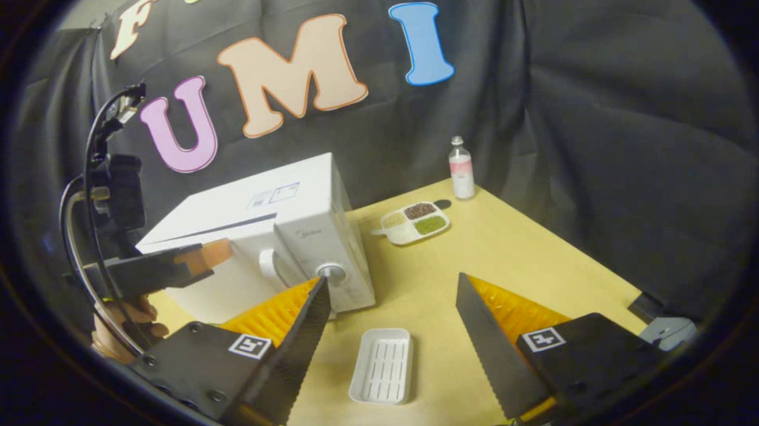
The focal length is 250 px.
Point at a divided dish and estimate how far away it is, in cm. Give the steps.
Location: (412, 223)
Edge pixels: (382, 234), (443, 212)
Size in the image = sqrt((443 - 382)**2 + (234 - 212)**2) = 65 px
Real size ~ 16.9 cm
Depth = focal length * real size / size in the image = 250 * 16.9 / 65 = 65.0 cm
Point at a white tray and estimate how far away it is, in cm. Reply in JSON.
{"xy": [381, 366], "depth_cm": 25.7}
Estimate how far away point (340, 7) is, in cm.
54.4
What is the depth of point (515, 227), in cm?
51.1
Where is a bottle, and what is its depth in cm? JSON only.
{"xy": [462, 168], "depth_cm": 64.1}
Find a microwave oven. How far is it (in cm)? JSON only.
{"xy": [262, 232], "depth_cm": 29.2}
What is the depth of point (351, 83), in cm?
63.9
